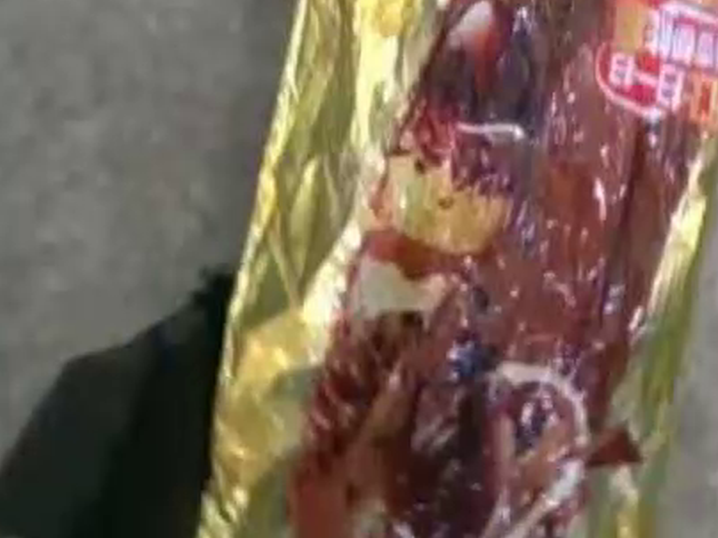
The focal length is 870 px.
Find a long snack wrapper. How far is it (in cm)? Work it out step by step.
Location: (466, 292)
Edges: (245, 253), (685, 336)
Apparent size = sqrt((685 - 245)**2 + (336 - 253)**2) = 448 px
Actual size ~ 6.9 cm
Distance = focal length * actual size / apparent size = 870 * 6.9 / 448 = 13.4 cm
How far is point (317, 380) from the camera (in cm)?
11.8
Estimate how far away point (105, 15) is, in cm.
12.7
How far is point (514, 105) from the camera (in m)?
0.13
